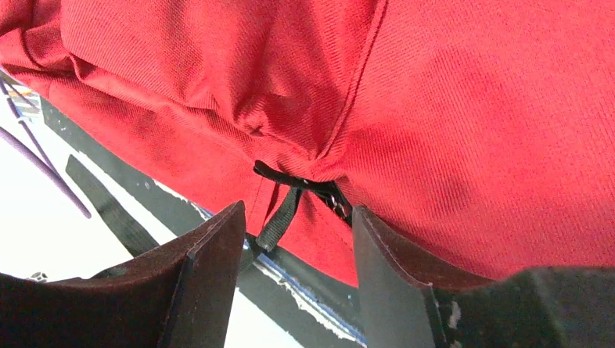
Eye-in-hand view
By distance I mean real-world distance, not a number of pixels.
Question: Based on this photo, what's the distance between the point at [458, 58] and the point at [205, 170]?
Answer: Roughly 15.1cm in a straight line.

Question: So how far away from us is the point at [278, 253] in this picture?
Answer: Roughly 25.0cm.

Question: What's the camera depth reading for the point at [288, 181]?
Answer: The camera is 16.0cm from the point at [288, 181].

Question: From this vantage point, how far off is the point at [205, 170]?
Answer: Close to 20.7cm.

Question: Can you estimate how far the point at [119, 78] is from the point at [348, 113]?
Answer: About 13.4cm apart.

Question: Could you figure out which of the point at [458, 58] and the point at [21, 174] is farther away?
Answer: It would be the point at [21, 174].

Question: checking depth order, the point at [119, 78] or the point at [348, 113] nearer the camera?
Answer: The point at [348, 113], by the look of it.

